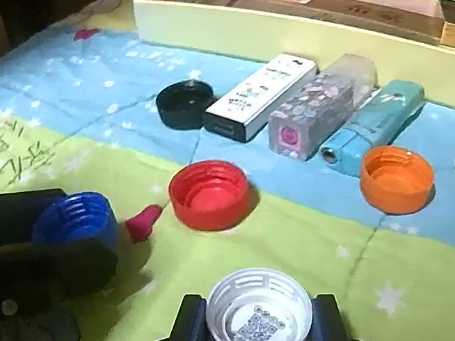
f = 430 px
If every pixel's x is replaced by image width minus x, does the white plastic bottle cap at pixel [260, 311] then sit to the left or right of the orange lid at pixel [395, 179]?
Right
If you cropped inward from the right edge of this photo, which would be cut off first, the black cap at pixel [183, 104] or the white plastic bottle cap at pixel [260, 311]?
The white plastic bottle cap
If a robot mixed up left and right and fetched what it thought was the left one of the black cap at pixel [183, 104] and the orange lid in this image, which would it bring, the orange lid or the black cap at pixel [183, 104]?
The orange lid
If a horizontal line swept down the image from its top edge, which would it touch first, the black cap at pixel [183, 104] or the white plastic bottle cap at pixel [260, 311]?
The black cap
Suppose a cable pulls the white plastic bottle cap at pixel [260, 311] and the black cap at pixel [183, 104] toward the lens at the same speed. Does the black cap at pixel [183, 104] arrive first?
No
